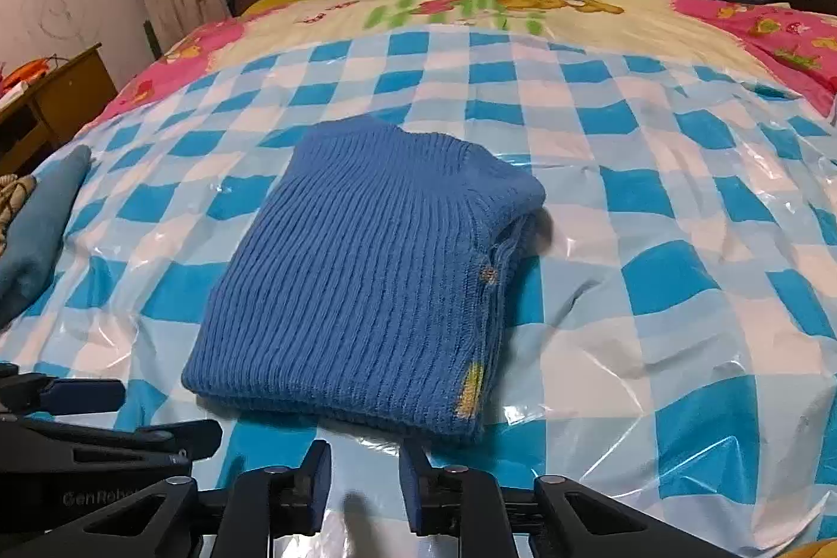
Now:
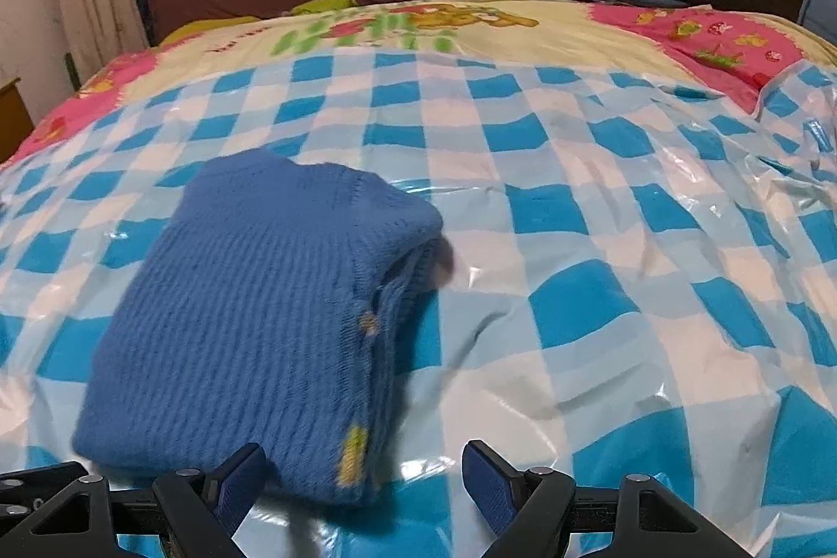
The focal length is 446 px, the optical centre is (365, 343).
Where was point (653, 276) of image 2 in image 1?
[732, 261]
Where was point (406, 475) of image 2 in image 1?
[509, 418]
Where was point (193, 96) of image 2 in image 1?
[290, 64]
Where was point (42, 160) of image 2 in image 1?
[133, 120]
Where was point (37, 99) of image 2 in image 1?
[118, 64]
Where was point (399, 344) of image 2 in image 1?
[507, 300]
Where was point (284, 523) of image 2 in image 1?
[397, 453]
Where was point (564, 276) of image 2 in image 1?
[653, 252]
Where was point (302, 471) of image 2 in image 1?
[423, 402]
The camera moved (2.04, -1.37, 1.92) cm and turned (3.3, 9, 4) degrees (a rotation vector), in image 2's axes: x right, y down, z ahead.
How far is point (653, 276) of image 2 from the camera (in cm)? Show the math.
Same point in image 1: (732, 261)
Lens distortion: too large to triangulate
Depth by eye: about 22.2 cm
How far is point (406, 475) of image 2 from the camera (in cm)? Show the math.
Same point in image 1: (509, 418)
Lens distortion: small
Corrected for the turn = (509, 418) rotated by (-3.3, -9, -4) degrees = (441, 434)
Disparity in y = 434 - 475 = -41 px
Pixels from centre = 434 - 343 = 91 px
Depth = (focal length * move down - pixels from centre * move ahead) / disparity = (446 * (-1.37) - 91 * 1.92) / (-41) = (-611.02 - 174.72) / (-41) = -785.74 / (-41) = 19.2 cm
